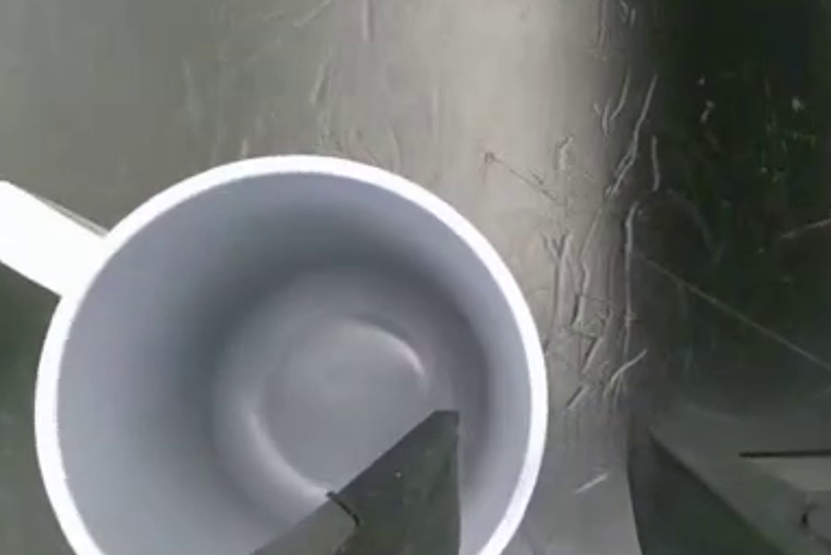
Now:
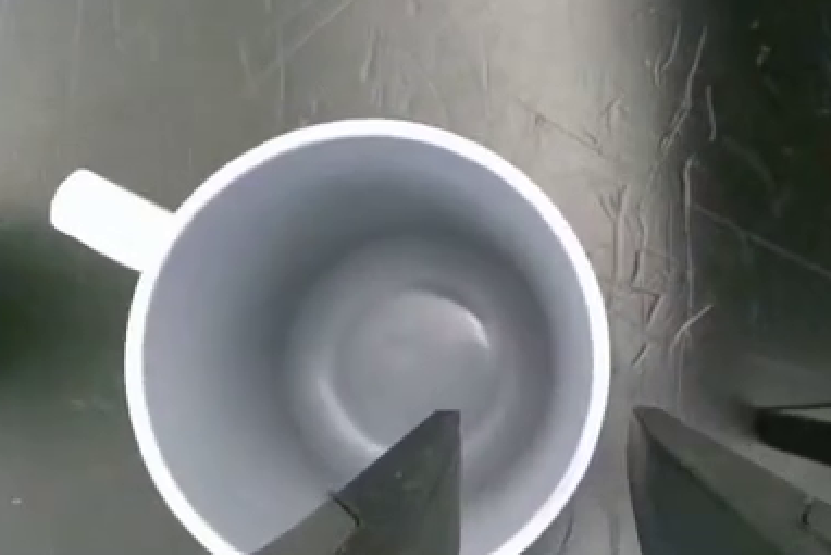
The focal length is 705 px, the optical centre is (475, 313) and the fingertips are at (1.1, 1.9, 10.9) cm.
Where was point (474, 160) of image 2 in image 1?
[418, 204]
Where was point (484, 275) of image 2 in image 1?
[422, 310]
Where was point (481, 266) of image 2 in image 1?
[420, 302]
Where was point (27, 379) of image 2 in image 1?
out of view
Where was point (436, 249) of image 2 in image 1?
[374, 282]
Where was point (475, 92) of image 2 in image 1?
[425, 125]
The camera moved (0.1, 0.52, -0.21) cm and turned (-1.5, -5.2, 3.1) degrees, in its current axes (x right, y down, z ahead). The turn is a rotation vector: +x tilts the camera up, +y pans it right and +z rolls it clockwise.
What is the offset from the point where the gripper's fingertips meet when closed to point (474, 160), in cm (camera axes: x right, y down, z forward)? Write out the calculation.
In image 1: (418, 204)
Lens distortion: small
Corrected for the turn = (418, 204) rotated by (1.5, 5.2, -3.1) degrees = (476, 187)
Disparity in y = 187 − 160 = 27 px
Pixels from centre = 187 − 313 = -126 px
Depth = (focal length × move down − pixels from centre × move ahead) / disparity = (705 × 0.52 − (-126) × (-0.21)) / 27 = (366.6 − 26.46) / 27 = 340.14 / 27 = 12.6 cm
Right of the camera = (x − centre x) × depth / focal length = (474 − 475) × 12.6 / 705 = 0.0 cm
Down from the camera = (y − centre y) × depth / focal length = (160 − 313) × 12.6 / 705 = -2.7 cm
Offset = (right, down, depth) − fingertips = (0.0, -2.7, 12.6) − (1.1, 1.9, 10.9) = (-1.1, -4.6, 1.7) cm
Is that point where the fingertips would close? no
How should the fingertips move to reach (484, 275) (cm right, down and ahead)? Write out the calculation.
In image 1: (422, 310)
Lens distortion: small
Corrected for the turn = (422, 310) rotated by (1.5, 5.2, -3.1) degrees = (485, 293)
Disparity in y = 293 − 275 = 18 px
Pixels from centre = 293 − 313 = -20 px
Depth = (focal length × move down − pixels from centre × move ahead) / disparity = (705 × 0.52 − (-20) × (-0.21)) / 18 = (366.6 − 4.2) / 18 = 362.4 / 18 = 20.1 cm
Right of the camera = (x − centre x) × depth / focal length = (484 − 475) × 20.1 / 705 = 0.3 cm
Down from the camera = (y − centre y) × depth / focal length = (275 − 313) × 20.1 / 705 = -1.1 cm
Offset = (right, down, depth) − fingertips = (0.3, -1.1, 20.1) − (1.1, 1.9, 10.9) = (-0.8, -3.0, 9.2) cm
Is that point where the fingertips would close? no
